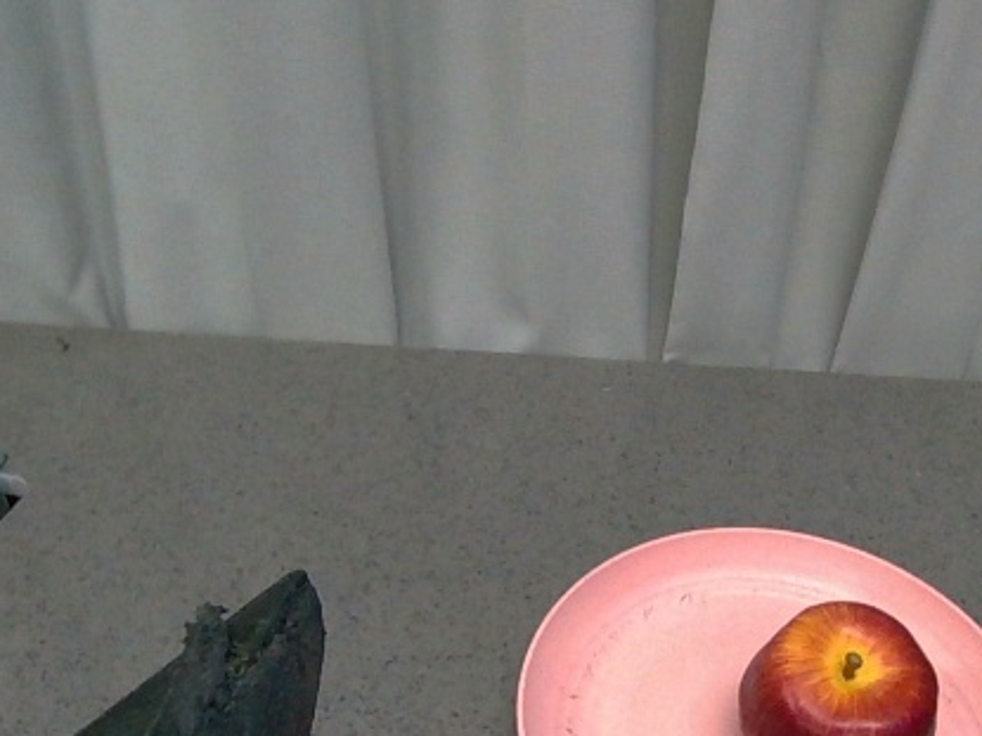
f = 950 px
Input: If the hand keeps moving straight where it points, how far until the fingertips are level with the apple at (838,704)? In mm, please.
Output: About 178 millimetres, forward only.
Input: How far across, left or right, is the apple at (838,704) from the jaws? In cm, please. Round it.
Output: 7 centimetres right, more or less.
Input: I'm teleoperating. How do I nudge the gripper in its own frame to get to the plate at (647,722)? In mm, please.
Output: The gripper should go 4 millimetres right, 259 millimetres down and 223 millimetres forward.
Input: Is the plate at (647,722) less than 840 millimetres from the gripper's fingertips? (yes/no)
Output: yes
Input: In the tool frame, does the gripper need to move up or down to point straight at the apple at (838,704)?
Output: Shift down.
